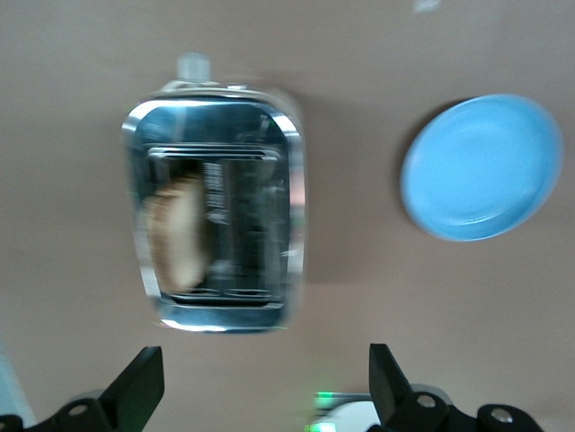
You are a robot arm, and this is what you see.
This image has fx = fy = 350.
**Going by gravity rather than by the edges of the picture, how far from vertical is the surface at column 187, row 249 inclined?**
15 degrees.

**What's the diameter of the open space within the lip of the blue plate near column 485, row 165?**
18.9 centimetres.

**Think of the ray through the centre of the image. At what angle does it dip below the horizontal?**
68 degrees.

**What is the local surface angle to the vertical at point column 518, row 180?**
84 degrees.

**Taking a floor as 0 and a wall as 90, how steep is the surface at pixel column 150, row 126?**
3 degrees.

